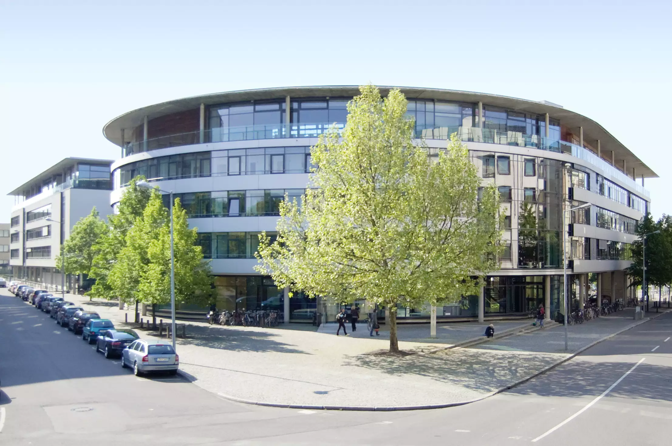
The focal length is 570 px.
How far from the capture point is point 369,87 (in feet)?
90.5

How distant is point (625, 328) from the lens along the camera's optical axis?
43.7 meters

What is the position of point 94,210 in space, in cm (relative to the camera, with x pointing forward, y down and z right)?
(6519, -139, -2766)

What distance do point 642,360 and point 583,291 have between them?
30.6 m

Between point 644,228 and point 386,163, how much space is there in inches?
1957

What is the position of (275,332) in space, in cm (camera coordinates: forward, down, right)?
(3725, 717, -395)

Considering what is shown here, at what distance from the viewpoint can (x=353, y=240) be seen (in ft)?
82.9

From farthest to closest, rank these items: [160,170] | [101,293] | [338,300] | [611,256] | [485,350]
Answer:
[611,256], [160,170], [101,293], [485,350], [338,300]

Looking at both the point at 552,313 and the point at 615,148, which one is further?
the point at 615,148

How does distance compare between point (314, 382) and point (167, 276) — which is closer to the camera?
point (314, 382)

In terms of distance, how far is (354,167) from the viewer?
2622 cm

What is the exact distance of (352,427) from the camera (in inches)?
603

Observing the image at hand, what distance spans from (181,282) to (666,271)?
2105 inches

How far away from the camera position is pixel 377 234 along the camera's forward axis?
25.4m

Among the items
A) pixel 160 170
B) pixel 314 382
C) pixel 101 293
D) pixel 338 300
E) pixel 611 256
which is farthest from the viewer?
pixel 611 256

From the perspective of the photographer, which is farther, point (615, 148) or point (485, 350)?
point (615, 148)

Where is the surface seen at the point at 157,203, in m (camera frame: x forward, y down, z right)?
(36.91, -1.24, -11.57)

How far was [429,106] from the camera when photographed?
144 feet

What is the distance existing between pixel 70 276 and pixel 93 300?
1722cm

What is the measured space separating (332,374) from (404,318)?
19.9 m

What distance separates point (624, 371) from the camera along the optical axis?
79.6 feet

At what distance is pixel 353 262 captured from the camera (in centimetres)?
2617

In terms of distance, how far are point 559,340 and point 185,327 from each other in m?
23.4
